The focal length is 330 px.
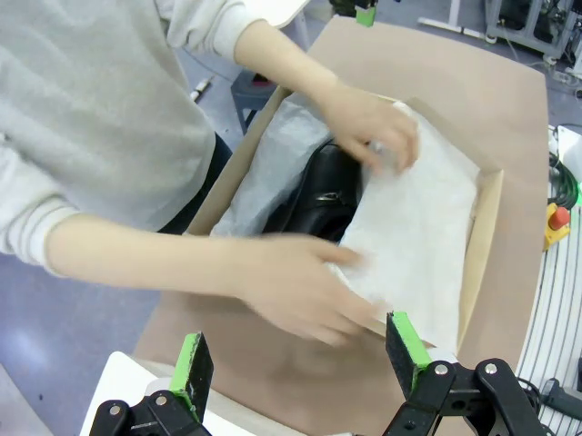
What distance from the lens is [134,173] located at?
0.512 metres

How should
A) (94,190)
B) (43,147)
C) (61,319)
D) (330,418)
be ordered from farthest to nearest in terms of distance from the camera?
(61,319) → (94,190) → (330,418) → (43,147)

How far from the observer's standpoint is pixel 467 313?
414 mm

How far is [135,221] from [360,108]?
47.7cm

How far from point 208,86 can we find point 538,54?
2.467 m

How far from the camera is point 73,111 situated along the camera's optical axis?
0.357m

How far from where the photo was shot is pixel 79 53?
0.329 metres

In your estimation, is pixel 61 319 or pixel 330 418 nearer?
pixel 330 418

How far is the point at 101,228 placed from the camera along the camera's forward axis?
0.309 m

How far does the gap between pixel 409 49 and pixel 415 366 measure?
31.50 inches

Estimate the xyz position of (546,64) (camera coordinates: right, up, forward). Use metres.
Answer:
(1.877, 1.176, 1.705)

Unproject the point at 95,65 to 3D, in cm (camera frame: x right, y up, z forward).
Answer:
(-26.8, 21.5, 35.9)

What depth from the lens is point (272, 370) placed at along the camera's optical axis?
47.2 cm

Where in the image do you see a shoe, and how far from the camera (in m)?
(323, 182), 0.483 m

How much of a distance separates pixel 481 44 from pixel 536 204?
2.067m

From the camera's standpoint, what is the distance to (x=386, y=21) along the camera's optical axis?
2.049m

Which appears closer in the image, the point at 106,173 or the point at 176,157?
the point at 106,173

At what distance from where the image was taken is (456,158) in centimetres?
50.7
